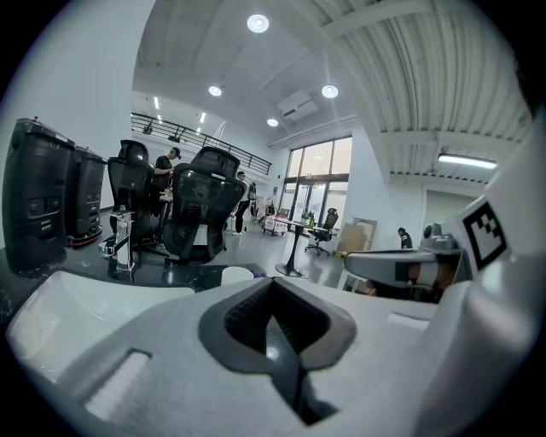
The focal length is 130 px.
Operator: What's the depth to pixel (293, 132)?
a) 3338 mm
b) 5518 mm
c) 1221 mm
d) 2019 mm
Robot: b
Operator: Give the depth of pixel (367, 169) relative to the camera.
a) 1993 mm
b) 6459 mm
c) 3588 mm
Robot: c
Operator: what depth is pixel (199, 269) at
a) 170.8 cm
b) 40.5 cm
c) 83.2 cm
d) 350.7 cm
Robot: b
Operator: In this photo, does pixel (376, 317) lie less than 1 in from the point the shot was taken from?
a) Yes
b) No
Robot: b
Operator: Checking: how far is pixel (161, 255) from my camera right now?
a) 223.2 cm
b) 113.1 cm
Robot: b
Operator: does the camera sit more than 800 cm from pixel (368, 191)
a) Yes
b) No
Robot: b
